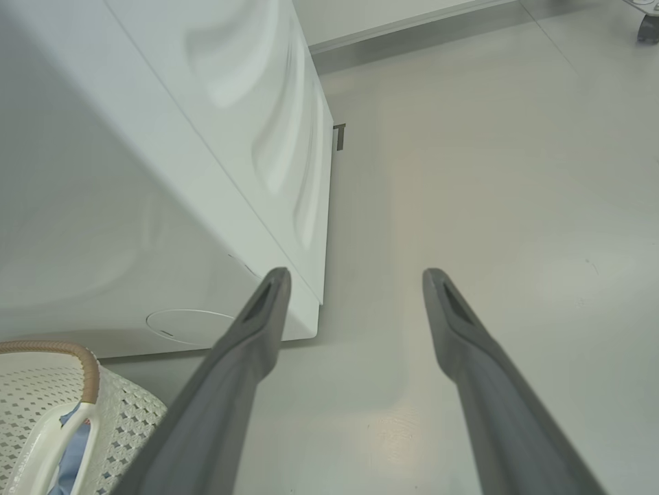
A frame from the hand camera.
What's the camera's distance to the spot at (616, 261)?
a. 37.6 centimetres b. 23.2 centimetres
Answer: a
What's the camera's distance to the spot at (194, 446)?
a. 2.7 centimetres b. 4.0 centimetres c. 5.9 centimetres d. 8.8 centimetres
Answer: c
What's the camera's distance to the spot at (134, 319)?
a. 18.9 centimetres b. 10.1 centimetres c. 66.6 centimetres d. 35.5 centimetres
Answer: d
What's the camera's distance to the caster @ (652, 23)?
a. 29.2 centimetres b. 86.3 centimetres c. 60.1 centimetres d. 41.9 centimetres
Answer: c
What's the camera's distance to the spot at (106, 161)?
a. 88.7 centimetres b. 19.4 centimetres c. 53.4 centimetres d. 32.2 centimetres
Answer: b
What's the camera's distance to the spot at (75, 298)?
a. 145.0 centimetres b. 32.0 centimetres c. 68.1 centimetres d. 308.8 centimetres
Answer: b
